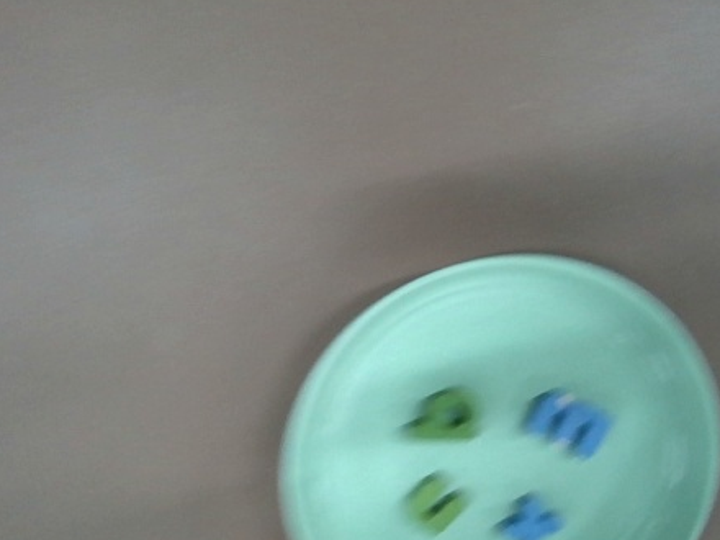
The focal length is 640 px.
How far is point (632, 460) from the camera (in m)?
0.32
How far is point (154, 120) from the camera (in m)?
0.26
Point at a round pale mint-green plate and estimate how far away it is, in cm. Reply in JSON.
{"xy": [509, 328], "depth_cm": 29.5}
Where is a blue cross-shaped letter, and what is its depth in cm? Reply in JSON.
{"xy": [531, 524], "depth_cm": 31.3}
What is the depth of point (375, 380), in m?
0.29
